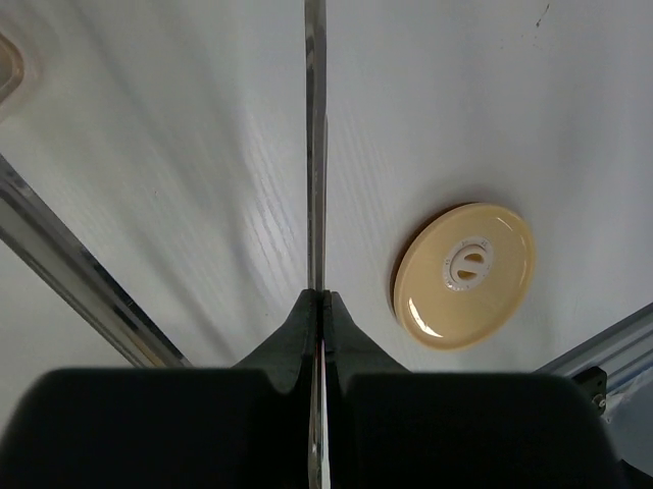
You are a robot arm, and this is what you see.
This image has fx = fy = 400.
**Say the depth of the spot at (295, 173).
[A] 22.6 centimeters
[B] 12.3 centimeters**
A

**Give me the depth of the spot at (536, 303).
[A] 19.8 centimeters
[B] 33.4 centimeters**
B

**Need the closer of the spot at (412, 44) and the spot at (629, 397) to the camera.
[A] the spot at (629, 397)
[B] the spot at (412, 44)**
B

